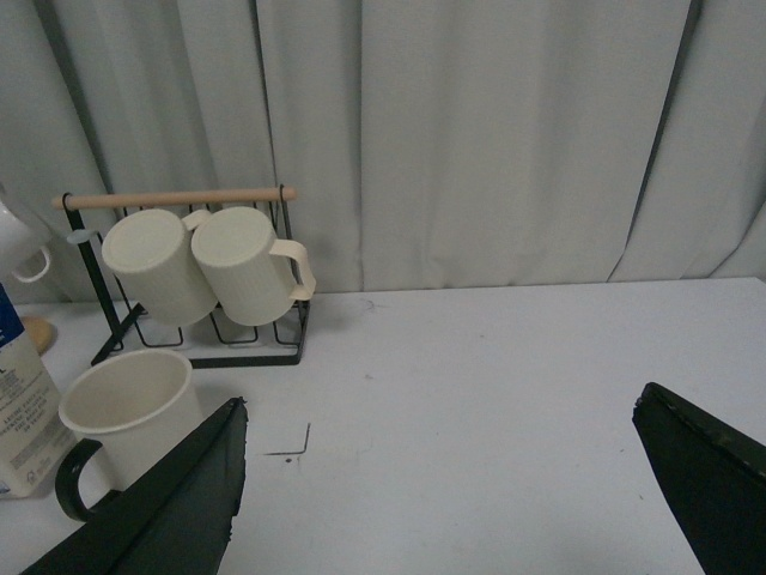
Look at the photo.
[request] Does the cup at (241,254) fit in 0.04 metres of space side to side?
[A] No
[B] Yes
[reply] A
